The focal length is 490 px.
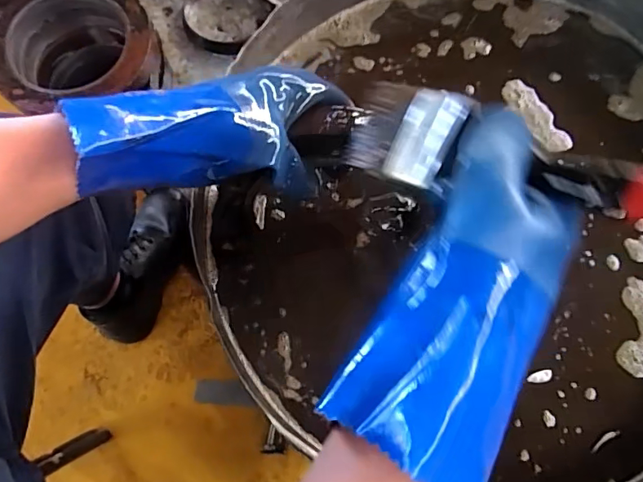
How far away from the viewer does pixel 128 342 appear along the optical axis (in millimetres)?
795

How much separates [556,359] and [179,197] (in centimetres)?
59.7

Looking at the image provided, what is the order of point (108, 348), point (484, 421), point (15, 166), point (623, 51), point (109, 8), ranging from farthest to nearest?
point (108, 348)
point (109, 8)
point (623, 51)
point (15, 166)
point (484, 421)

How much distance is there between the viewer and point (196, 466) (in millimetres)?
748

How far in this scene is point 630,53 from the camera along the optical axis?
0.566 m

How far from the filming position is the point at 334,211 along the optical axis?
0.509 metres

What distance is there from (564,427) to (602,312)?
0.395ft

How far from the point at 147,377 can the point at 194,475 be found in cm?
16.7

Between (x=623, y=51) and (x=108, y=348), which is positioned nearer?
(x=623, y=51)

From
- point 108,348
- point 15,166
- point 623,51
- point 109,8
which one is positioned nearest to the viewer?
point 15,166

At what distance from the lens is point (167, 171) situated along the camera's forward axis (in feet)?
1.193

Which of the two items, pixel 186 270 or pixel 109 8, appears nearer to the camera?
pixel 109 8

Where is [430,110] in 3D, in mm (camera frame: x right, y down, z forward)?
(73, -87, 331)

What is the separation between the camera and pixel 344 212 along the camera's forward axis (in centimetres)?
50.8

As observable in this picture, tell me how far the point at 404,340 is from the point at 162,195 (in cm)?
63.0

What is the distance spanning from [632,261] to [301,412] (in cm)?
36.5

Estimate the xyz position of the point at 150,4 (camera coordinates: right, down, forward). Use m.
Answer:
(-0.330, -0.456, 0.959)

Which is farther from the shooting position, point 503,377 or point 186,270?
point 186,270

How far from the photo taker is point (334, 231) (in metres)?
0.503

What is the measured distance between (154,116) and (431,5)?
0.407m

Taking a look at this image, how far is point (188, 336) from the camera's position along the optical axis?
802 millimetres

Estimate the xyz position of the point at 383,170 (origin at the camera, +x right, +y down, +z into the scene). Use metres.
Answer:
(0.043, -0.048, 0.336)

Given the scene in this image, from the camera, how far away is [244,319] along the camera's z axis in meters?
0.476
